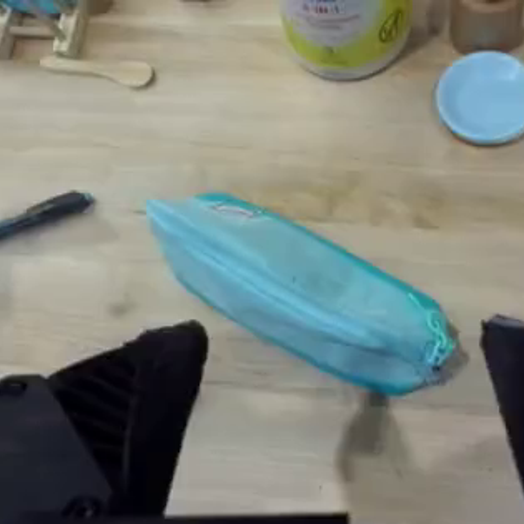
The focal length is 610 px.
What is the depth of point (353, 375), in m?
0.42
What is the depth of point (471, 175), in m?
0.48
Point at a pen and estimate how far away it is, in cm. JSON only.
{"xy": [19, 225], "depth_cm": 51.0}
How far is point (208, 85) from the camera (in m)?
0.53
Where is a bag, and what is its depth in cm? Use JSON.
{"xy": [298, 291], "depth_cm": 37.3}
